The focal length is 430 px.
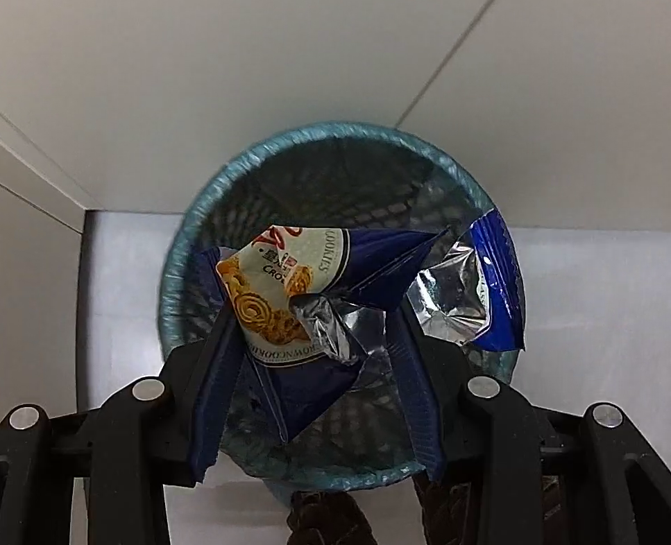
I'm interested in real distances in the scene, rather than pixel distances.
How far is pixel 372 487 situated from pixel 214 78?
0.324 m

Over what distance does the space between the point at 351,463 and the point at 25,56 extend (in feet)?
1.280

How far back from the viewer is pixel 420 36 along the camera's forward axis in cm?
23.7

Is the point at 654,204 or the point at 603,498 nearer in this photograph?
the point at 603,498

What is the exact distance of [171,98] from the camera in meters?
0.305

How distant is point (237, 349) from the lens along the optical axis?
100 mm

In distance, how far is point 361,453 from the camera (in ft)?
1.069

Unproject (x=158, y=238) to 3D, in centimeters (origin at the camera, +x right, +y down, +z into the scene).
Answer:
(-32.3, -5.7, 73.4)

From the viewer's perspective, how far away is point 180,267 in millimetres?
275

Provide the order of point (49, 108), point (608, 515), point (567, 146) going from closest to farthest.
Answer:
point (608, 515) → point (49, 108) → point (567, 146)

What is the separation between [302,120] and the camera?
1.174 ft

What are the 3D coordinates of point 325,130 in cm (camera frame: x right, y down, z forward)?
(-0.7, -10.6, 30.6)

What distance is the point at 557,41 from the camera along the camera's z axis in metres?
0.229

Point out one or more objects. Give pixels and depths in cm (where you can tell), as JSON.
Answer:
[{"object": "mesh trash bin", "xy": [194, 226]}, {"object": "blue cookie wrapper", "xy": [299, 304], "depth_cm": 9.5}]

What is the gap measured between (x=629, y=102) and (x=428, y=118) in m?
0.194

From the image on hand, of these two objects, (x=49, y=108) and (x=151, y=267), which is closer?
(x=49, y=108)

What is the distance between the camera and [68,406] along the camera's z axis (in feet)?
1.929

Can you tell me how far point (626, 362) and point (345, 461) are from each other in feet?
3.198
